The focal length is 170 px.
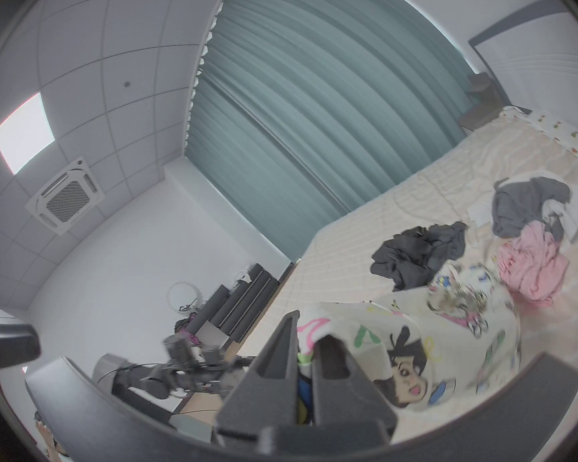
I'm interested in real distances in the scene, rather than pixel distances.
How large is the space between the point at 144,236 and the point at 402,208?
134.52 inches

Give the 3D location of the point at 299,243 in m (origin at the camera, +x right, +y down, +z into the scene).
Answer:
(0.158, 0.196, 2.716)

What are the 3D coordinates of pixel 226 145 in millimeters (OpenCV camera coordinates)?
(-865, -1149, 2136)

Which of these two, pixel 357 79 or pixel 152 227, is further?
pixel 152 227

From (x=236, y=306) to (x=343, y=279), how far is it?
2.09m

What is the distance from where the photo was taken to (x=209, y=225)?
9.581 ft

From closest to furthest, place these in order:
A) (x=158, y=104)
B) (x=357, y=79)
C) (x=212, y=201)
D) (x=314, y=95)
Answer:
1. (x=357, y=79)
2. (x=314, y=95)
3. (x=158, y=104)
4. (x=212, y=201)

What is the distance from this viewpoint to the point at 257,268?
2843mm

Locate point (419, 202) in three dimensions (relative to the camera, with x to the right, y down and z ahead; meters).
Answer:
(0.670, -0.138, 0.740)

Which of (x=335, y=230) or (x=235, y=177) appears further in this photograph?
(x=235, y=177)

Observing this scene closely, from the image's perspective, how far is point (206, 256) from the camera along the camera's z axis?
109.52 inches

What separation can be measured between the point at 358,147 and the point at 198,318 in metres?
2.78

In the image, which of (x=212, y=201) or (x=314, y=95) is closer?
(x=314, y=95)

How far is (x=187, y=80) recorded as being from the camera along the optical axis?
156.1 centimetres

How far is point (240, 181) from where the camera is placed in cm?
245.6

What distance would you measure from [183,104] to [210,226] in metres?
1.99

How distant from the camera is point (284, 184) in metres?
2.06

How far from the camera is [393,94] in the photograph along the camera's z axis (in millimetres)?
922

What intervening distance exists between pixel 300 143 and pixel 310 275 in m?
1.26

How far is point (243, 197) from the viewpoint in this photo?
266.5 cm

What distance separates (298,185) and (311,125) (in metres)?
0.71

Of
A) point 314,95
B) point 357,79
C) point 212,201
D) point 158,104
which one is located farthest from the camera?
point 212,201

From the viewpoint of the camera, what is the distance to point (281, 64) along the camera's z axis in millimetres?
1145
